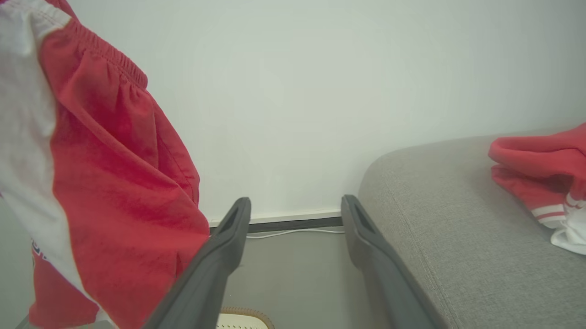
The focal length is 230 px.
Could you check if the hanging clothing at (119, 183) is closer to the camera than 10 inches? yes
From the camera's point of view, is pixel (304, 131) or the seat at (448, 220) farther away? Checking the seat at (448, 220) against pixel (304, 131), the farther from the camera turns out to be pixel (304, 131).
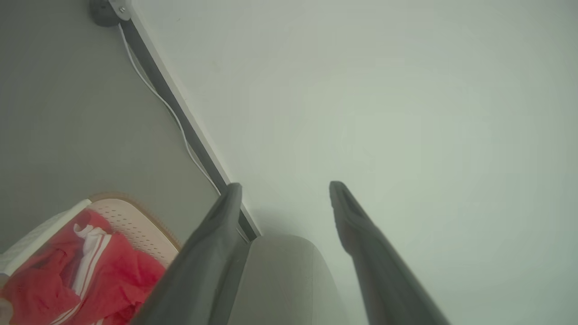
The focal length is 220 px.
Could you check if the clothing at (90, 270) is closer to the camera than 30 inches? yes
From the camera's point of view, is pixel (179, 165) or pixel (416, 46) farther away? Checking pixel (416, 46) against pixel (179, 165), the farther from the camera turns out to be pixel (179, 165).
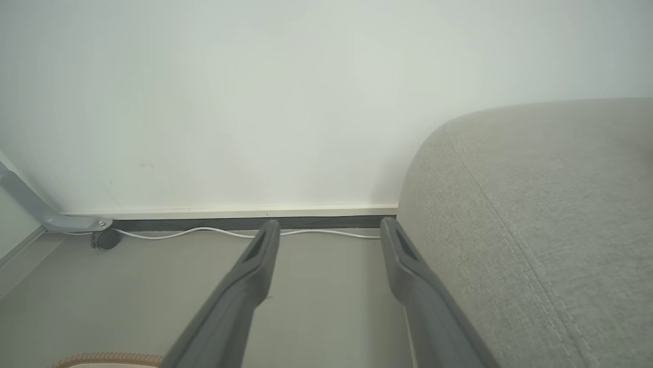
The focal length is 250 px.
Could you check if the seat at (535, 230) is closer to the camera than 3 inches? no
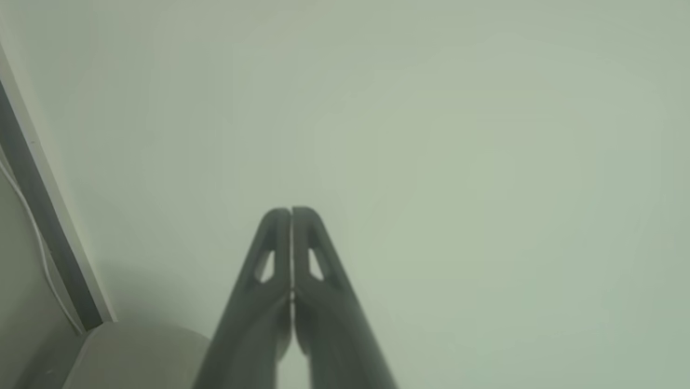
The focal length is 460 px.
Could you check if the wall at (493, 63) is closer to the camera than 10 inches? no
